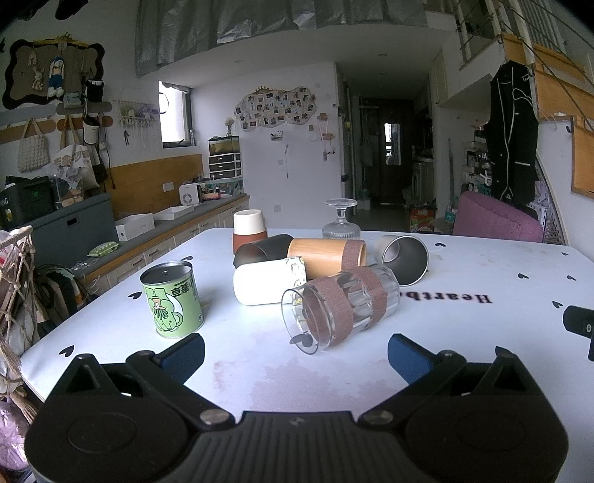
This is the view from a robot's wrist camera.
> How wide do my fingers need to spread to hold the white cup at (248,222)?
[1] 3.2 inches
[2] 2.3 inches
[2]
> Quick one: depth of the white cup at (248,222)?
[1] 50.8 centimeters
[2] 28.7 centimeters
[1]
